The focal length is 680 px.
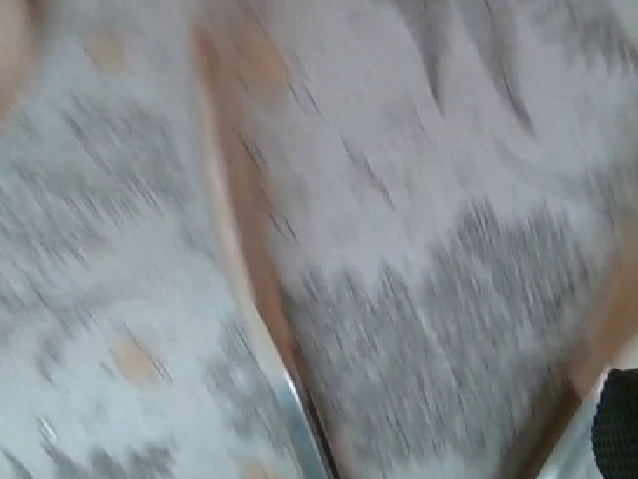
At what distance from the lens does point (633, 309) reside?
0.215 metres

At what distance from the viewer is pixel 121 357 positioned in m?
0.201

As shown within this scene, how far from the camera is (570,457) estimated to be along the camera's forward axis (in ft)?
0.760

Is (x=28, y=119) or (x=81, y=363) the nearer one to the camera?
(x=28, y=119)

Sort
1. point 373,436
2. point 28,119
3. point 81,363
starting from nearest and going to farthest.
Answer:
point 28,119 → point 81,363 → point 373,436

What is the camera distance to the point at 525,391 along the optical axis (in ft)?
0.726

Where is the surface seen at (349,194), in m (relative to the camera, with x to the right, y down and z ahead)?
(0.008, -0.013, 0.193)

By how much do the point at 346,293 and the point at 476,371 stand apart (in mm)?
49

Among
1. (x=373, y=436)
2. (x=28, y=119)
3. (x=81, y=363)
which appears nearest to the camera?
(x=28, y=119)

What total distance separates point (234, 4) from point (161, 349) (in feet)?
0.333

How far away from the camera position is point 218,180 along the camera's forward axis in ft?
0.613

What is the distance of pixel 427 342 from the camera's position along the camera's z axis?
211 mm

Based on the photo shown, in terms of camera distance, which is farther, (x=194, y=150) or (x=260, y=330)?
(x=260, y=330)

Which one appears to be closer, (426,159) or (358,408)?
(426,159)

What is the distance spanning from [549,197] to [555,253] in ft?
0.057

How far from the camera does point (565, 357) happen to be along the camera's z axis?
21.9 cm

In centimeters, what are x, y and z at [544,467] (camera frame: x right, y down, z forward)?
(7.2, 7.3, 23.2)

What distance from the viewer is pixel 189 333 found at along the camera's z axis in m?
0.201

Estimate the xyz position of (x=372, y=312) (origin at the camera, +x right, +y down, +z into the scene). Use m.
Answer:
(0.015, 0.021, 0.206)

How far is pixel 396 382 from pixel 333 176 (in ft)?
0.225

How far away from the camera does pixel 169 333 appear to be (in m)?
0.200

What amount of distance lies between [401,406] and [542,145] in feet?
0.294

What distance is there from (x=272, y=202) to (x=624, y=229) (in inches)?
4.10
